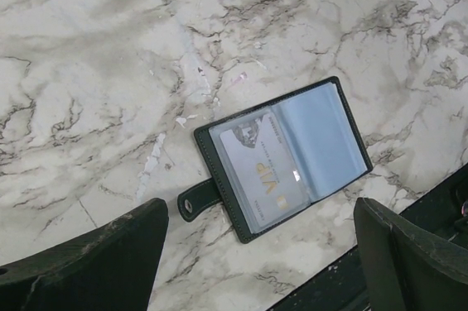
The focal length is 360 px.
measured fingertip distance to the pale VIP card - 6 inches.
